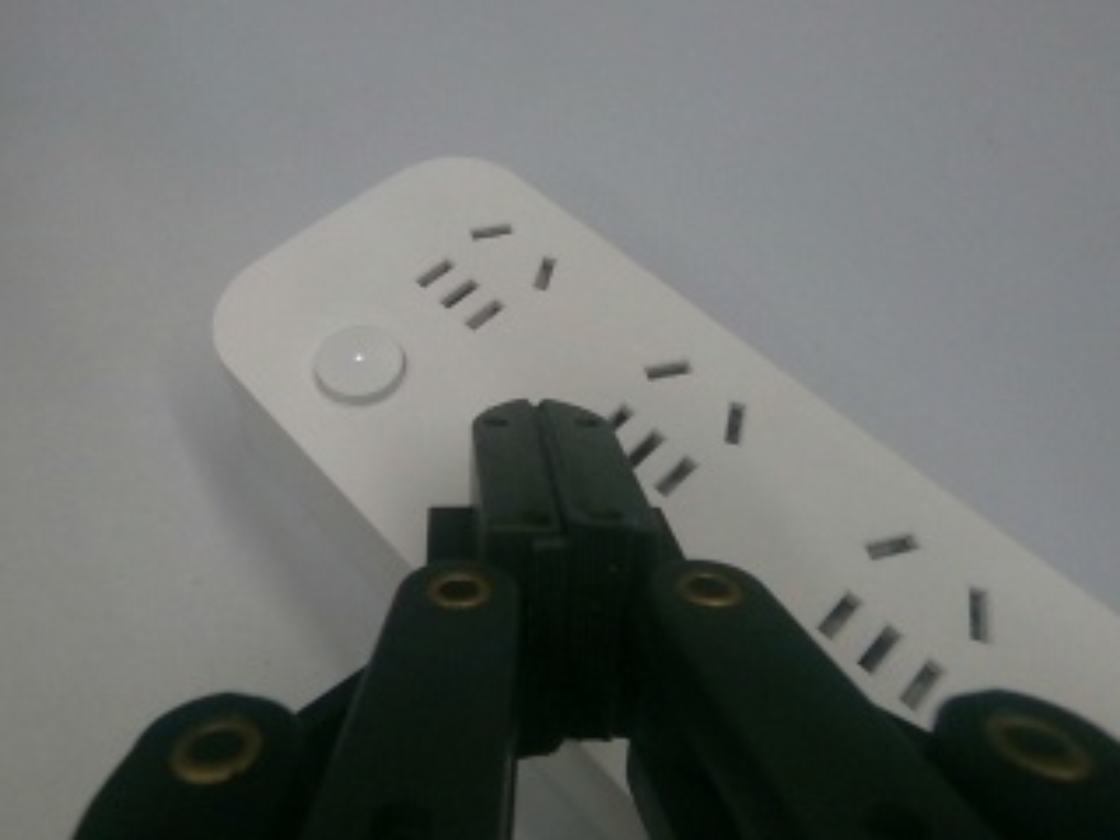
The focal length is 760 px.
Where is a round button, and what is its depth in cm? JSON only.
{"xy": [355, 369], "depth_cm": 12.4}
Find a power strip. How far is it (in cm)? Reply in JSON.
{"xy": [691, 460], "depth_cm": 11.7}
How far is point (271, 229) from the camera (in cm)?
18.6
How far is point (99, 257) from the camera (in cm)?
18.1
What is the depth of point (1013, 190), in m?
0.192
